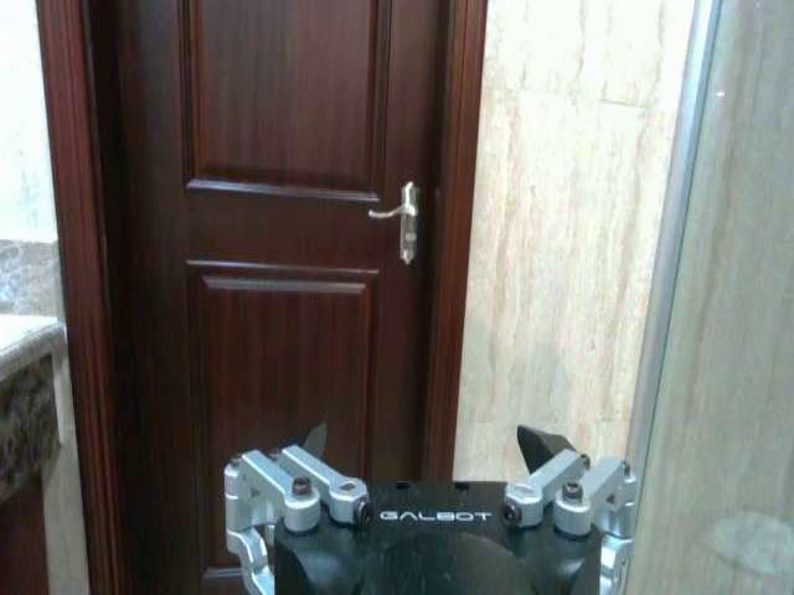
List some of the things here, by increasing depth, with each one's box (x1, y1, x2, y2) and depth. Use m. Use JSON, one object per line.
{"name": "marble bathroom countertop", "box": [0, 315, 66, 381], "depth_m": 0.738}
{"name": "glass shower panel", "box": [629, 0, 794, 595], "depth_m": 0.905}
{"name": "dark brown wooden door", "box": [118, 0, 440, 594], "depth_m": 0.959}

